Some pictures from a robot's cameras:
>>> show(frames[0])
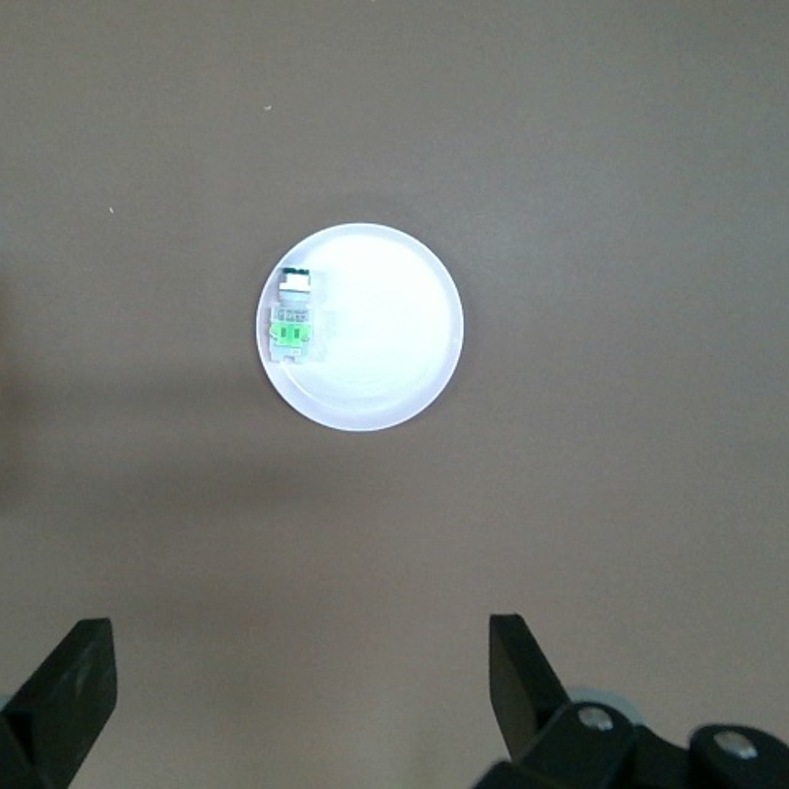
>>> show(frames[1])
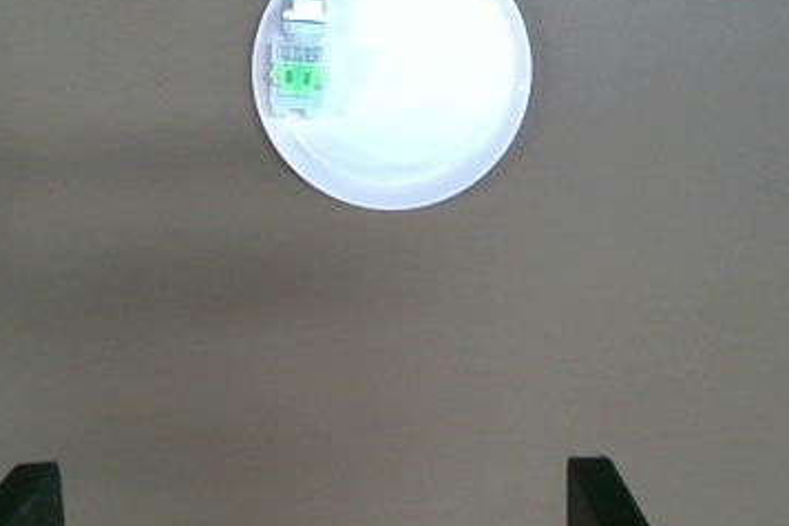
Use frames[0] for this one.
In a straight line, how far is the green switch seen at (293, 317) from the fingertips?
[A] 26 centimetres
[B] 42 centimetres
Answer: [B]
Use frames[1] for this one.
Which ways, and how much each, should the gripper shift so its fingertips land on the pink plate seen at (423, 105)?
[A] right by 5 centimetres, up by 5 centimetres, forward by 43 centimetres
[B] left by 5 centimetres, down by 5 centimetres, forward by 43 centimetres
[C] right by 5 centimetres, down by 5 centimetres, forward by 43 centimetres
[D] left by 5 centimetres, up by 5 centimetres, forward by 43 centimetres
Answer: [A]
